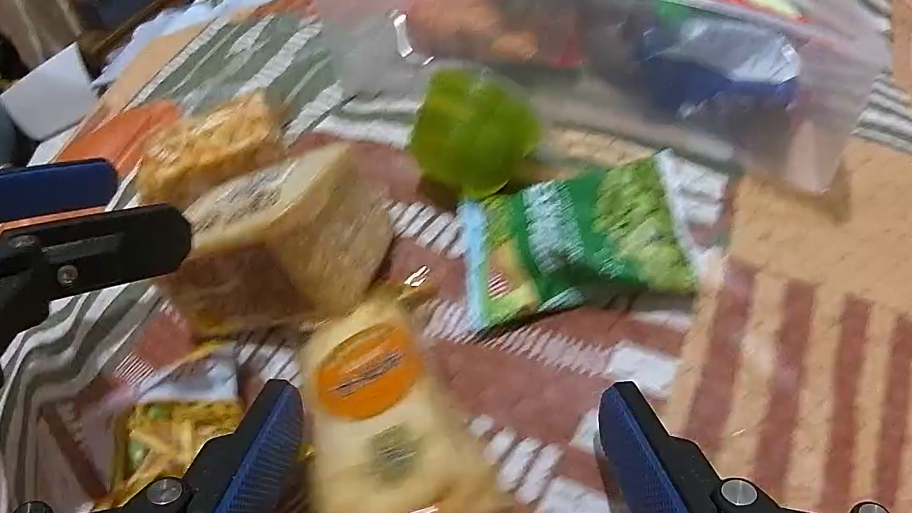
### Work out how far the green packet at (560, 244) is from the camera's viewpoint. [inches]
6.0

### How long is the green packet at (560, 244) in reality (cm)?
7.3

